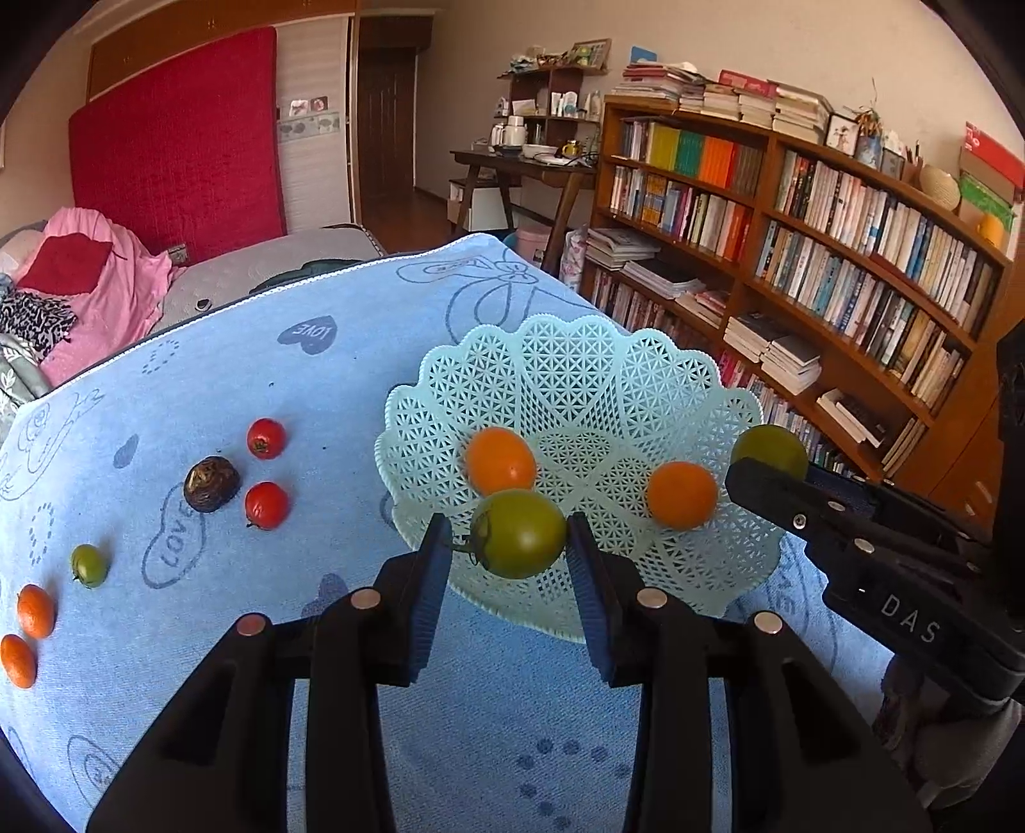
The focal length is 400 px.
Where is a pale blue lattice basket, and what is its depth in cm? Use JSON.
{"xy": [603, 403], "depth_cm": 26.9}
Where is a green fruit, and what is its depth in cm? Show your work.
Position in the image: (517, 530)
Edges: (470, 527), (565, 540)
Size in pixels = √((565 − 470)² + (540 − 527)²) = 96 px
Real size ≈ 2.7 cm
Depth = focal length × real size ÷ size in pixels = 400 × 2.7 ÷ 96 = 11.2 cm
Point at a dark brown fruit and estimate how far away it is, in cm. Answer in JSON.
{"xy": [211, 481], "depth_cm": 19.2}
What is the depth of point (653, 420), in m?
0.25
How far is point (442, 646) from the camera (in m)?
0.16
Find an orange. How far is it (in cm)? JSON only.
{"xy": [681, 493], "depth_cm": 19.1}
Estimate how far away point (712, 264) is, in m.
1.17
